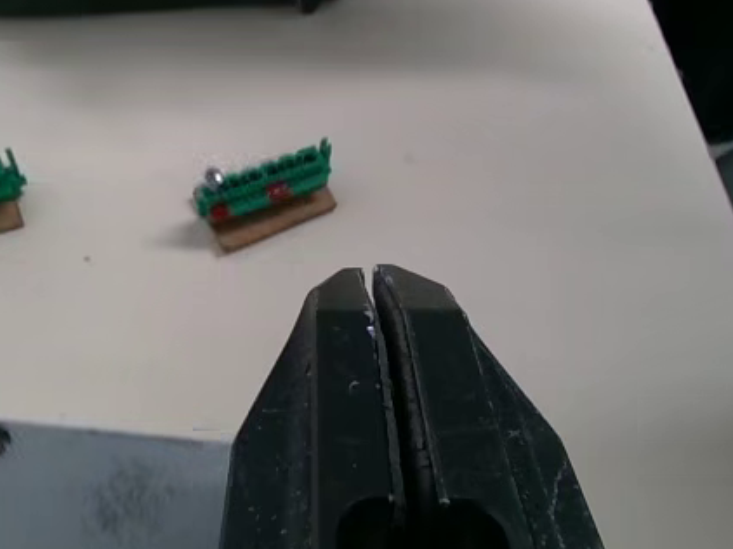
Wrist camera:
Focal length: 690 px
(1) Say the depth of the spot at <549, 476>. Use centimeters.
Solution: I'd estimate 6.4 cm.
(2) What distance separates the spot at <183, 190> from the camera in centimeters?
Solution: About 23.6 cm from the camera.
(3) please estimate depth for the spot at <275, 251>
Use centimeters.
Solution: Looks like 22.4 cm.
(4) Depth reading at the spot at <282, 195> in centimeters?
Solution: Depth: 22.2 cm.
(5) Please tell me whether the spot at <150, 535> or the spot at <636, 35> is farther from the camera.
Solution: the spot at <636, 35>
(6) Based on this photo, what's the distance between the spot at <183, 190> and the spot at <275, 251> in centimeters?
Solution: I'd say 4.2 cm.
